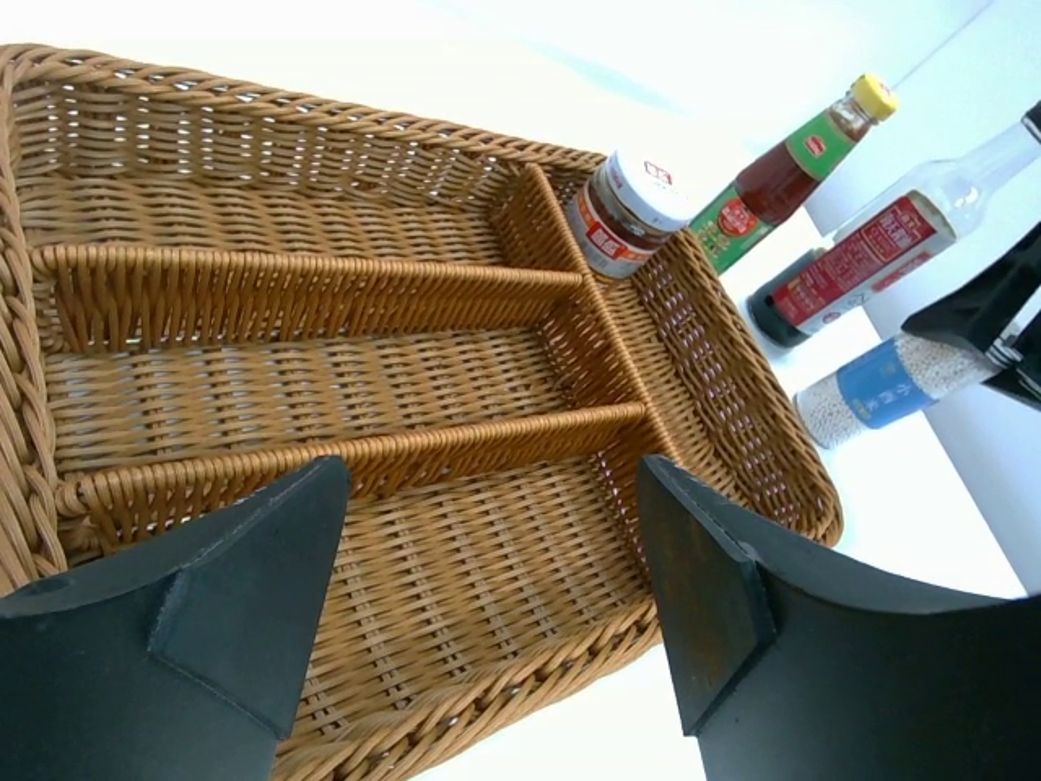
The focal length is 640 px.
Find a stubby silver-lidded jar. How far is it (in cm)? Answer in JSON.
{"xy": [630, 204], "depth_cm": 36.0}
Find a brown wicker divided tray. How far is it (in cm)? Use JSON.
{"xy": [257, 280], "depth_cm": 25.3}
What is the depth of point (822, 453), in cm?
52.1
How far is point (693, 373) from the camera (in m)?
0.438
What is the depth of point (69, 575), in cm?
7.9
